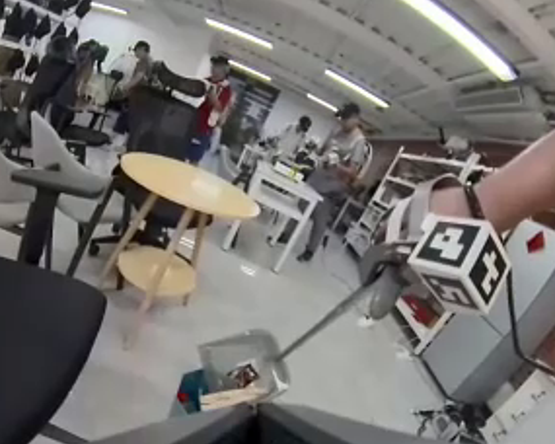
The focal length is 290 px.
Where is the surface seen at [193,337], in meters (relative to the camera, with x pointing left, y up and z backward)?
(0.409, -0.568, -1.327)

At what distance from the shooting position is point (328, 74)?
16.963 feet

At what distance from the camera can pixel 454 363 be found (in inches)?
79.03

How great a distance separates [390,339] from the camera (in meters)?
2.421

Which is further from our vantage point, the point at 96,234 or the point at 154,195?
the point at 96,234

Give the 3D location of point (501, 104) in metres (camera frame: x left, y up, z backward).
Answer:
(-2.346, 1.294, -2.694)

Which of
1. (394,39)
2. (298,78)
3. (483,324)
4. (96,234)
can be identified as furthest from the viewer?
(298,78)

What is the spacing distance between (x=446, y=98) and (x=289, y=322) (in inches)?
145.13

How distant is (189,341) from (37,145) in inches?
42.51

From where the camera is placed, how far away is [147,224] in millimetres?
1679

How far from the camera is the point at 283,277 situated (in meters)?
2.559

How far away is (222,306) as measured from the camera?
1.698 m

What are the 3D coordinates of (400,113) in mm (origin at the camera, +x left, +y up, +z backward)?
(-2316, 2072, -5381)

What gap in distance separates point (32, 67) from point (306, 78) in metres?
4.311

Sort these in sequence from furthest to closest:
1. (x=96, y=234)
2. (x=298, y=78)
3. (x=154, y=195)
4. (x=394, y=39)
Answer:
(x=298, y=78), (x=394, y=39), (x=96, y=234), (x=154, y=195)

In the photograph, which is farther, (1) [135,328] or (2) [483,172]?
(2) [483,172]

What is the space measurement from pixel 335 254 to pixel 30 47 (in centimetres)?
452.9

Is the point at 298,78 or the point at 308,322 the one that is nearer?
the point at 308,322

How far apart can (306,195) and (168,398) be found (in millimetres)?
1807

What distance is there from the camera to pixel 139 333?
1168mm

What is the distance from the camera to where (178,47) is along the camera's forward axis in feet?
16.447

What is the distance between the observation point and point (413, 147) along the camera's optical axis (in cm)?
525.6

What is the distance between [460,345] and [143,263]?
237.8cm
